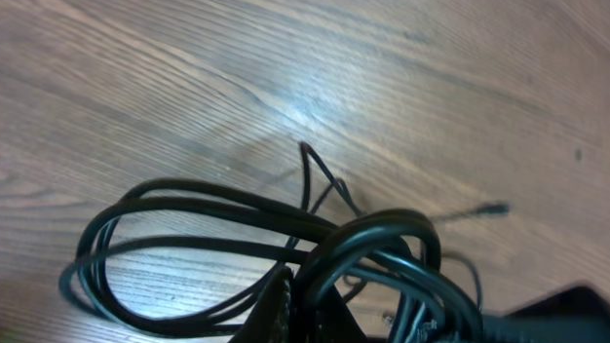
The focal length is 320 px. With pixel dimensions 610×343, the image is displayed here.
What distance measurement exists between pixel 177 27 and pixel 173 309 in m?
0.279

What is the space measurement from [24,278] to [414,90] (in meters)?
0.428

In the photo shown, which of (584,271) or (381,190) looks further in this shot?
(584,271)

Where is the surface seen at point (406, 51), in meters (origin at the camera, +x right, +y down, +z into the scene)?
(0.105, -0.124, 0.325)

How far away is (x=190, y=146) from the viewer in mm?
305

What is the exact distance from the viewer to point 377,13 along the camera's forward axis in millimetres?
314

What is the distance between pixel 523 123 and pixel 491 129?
0.139 ft

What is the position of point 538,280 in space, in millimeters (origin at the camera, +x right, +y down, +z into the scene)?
(303, 141, 406)

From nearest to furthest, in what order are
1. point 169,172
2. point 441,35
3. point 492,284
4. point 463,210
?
point 169,172 < point 441,35 < point 463,210 < point 492,284

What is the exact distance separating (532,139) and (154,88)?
415 millimetres

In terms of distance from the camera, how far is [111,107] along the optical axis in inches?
11.34

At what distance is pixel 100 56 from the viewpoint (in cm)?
27.9

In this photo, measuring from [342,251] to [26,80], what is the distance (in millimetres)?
333

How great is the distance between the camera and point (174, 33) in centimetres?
28.6

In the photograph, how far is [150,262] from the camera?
1.044 feet

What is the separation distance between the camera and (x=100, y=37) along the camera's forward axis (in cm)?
27.7

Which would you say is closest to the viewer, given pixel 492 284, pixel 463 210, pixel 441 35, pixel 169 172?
pixel 169 172

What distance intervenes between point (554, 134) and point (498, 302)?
0.219m

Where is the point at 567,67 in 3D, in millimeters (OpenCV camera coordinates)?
(302, -119, 360)

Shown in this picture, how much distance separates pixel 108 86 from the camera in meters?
0.285

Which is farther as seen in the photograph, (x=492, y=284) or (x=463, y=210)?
(x=492, y=284)

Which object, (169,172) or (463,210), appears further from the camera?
(463,210)

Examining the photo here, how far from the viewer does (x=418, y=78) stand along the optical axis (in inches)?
13.09
